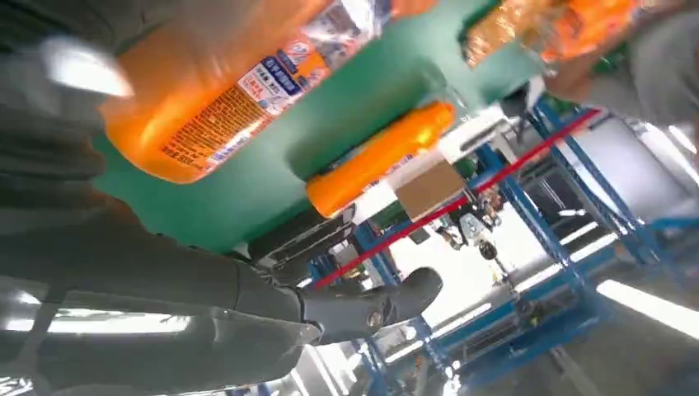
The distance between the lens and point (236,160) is 43.0 centimeters.
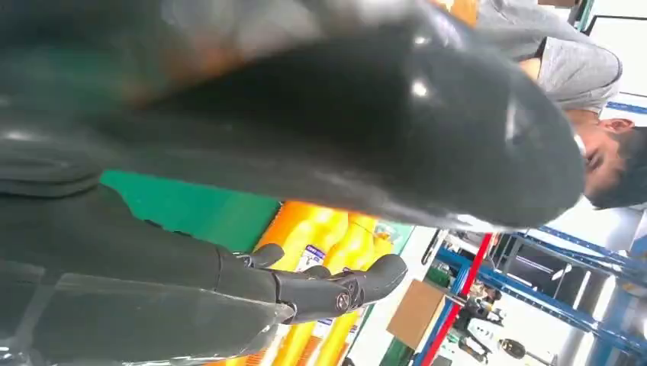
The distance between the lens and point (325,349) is 53.0 centimeters.
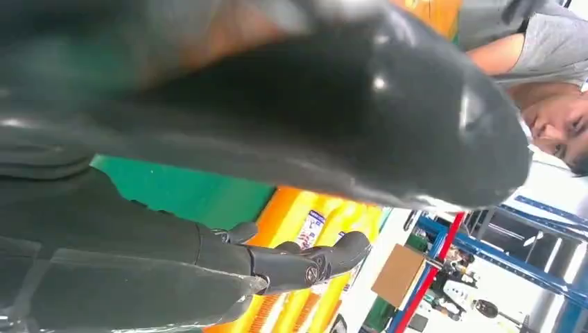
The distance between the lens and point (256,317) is 37.3 centimeters.
